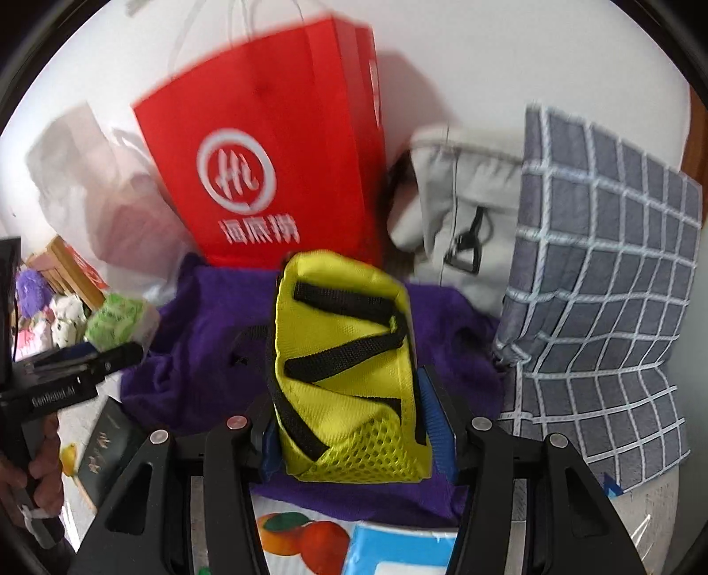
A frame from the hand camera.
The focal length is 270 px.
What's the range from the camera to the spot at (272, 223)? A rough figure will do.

approximately 25 centimeters

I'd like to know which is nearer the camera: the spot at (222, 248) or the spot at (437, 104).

the spot at (437, 104)

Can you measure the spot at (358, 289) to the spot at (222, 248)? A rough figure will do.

approximately 25 centimeters

